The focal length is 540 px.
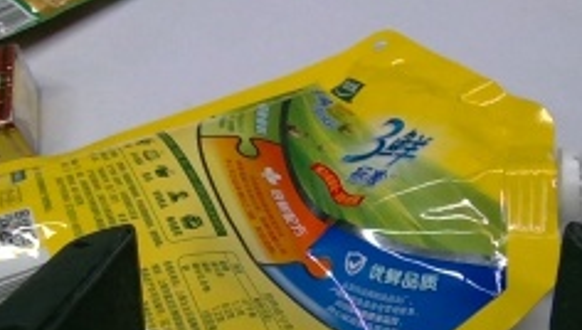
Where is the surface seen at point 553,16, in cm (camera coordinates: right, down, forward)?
(13.0, -7.3, 27.0)

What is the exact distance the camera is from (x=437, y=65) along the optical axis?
0.220 meters

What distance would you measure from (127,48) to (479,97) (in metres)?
0.180

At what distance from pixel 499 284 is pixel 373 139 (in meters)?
0.068

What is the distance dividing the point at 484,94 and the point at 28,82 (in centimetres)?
19.6

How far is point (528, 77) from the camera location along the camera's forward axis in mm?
238

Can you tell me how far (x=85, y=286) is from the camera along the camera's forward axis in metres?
0.074

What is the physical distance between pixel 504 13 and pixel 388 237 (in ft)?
0.560

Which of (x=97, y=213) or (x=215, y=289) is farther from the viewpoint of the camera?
(x=97, y=213)

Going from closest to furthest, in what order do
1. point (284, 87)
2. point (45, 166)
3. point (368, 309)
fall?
point (368, 309) → point (45, 166) → point (284, 87)

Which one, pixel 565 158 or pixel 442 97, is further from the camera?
pixel 442 97

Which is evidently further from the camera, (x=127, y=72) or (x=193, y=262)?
(x=127, y=72)

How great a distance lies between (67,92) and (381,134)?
15.7 centimetres

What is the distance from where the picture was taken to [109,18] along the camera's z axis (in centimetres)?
30.8

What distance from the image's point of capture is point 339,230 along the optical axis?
0.163 meters

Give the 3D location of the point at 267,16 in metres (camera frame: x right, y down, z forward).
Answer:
(-0.012, -0.079, 0.293)

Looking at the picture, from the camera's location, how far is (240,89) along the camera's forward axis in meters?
0.250

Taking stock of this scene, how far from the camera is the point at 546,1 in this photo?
0.280 metres

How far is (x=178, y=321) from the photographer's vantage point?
0.139m

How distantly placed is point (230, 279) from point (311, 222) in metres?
0.032

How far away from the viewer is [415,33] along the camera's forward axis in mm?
269

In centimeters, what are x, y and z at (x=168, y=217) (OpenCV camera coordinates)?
(-3.7, 1.7, 16.5)

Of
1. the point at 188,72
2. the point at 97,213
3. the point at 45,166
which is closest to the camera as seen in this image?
the point at 97,213
